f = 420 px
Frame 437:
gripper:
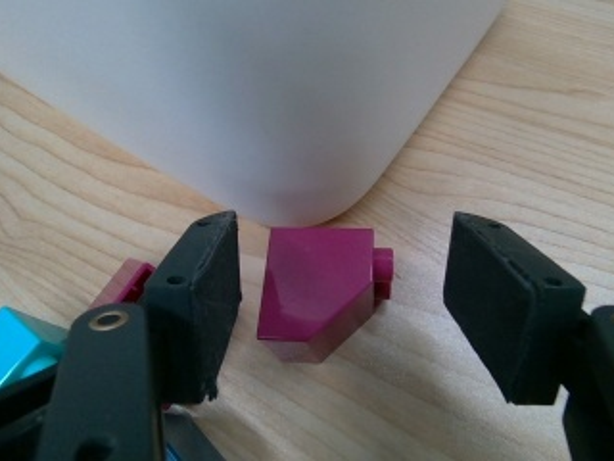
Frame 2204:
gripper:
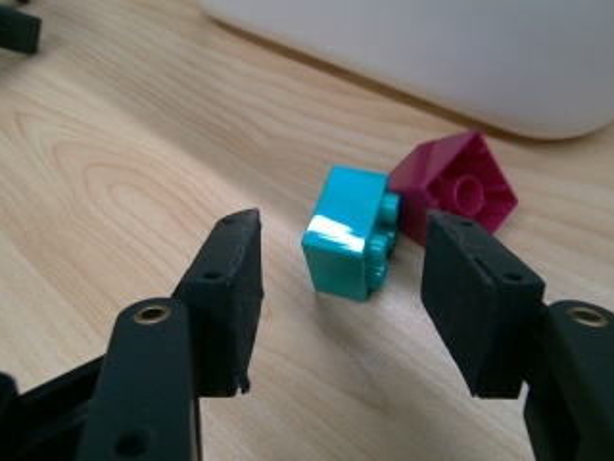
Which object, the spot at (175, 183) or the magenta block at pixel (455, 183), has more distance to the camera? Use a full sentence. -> Of the spot at (175, 183) and the magenta block at pixel (455, 183), the one farther from the camera is the spot at (175, 183).
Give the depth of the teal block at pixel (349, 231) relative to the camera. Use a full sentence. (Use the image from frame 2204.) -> From the lens, the teal block at pixel (349, 231) is about 12.3 cm away.
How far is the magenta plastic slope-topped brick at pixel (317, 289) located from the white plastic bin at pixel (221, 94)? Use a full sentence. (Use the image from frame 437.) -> Measured in 3D, the distance from the magenta plastic slope-topped brick at pixel (317, 289) to the white plastic bin at pixel (221, 94) is 5.3 cm.
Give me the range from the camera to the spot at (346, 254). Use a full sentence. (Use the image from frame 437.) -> From where the picture was taken, the spot at (346, 254) is about 9.7 cm away.
